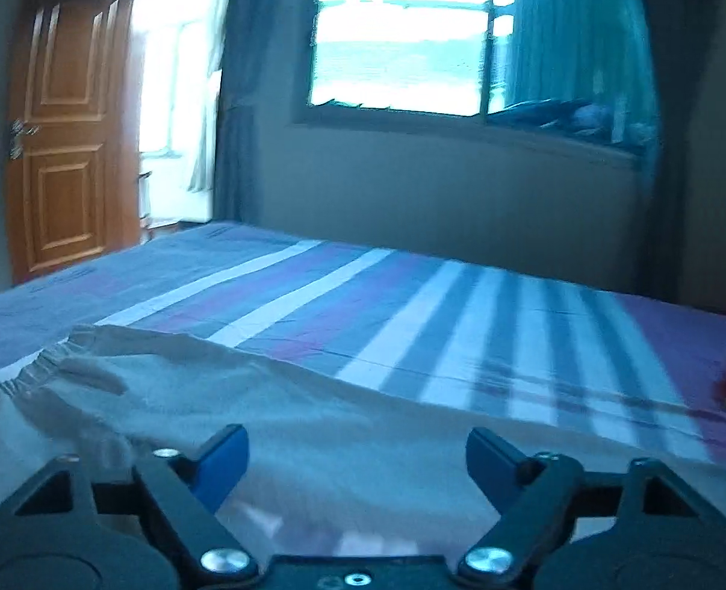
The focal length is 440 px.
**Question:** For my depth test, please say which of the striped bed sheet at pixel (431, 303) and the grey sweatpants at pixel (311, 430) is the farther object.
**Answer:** The striped bed sheet, I'd say.

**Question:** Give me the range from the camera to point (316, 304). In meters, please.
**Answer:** The depth is 0.850 meters.

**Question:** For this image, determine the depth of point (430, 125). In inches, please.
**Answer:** Maybe 74.4 inches.

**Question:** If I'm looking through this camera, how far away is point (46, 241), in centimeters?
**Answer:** It's about 190.9 centimeters away.

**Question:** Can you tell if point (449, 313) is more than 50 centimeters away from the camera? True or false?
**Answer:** True

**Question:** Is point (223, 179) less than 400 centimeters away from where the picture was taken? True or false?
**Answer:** True

